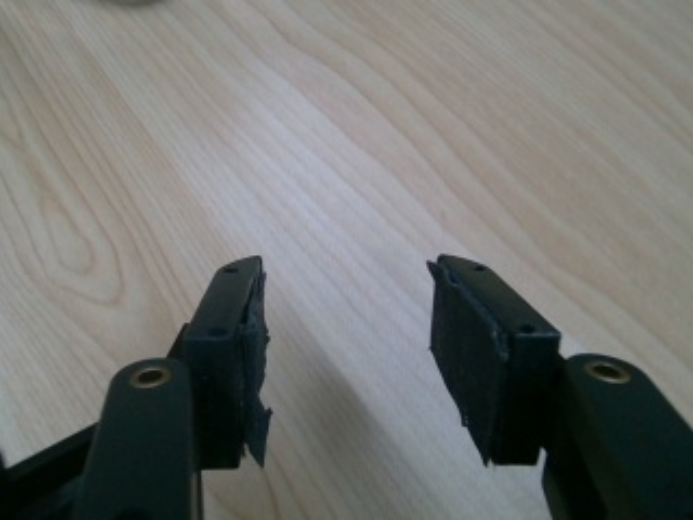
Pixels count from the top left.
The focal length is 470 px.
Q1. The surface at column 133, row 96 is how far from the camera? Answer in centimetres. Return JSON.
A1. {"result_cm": 16.6}

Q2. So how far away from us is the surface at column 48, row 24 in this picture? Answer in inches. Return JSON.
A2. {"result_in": 6.8}

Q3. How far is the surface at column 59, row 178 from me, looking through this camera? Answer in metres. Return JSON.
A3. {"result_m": 0.146}

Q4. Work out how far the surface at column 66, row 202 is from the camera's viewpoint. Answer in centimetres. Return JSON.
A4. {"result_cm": 14.3}

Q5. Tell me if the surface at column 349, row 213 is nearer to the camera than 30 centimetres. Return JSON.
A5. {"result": true}

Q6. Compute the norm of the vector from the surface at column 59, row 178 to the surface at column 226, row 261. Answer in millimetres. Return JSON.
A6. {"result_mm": 62}

